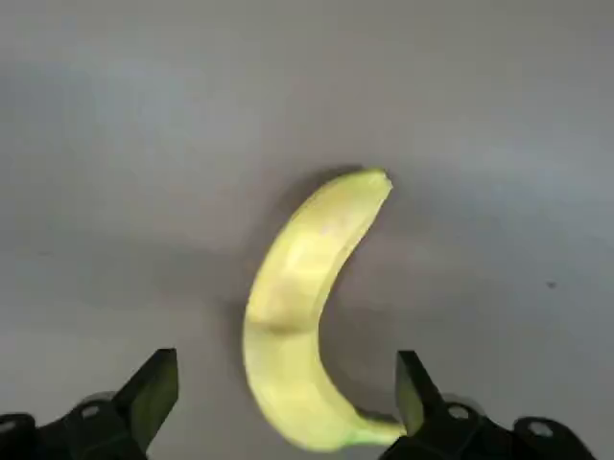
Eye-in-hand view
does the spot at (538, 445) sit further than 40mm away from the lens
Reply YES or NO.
YES

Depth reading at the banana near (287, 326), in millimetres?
Estimated at 192mm.

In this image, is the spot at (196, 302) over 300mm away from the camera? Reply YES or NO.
NO

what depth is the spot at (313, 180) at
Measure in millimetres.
200mm, roughly.

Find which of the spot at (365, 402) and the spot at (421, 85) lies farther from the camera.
My answer is the spot at (365, 402).

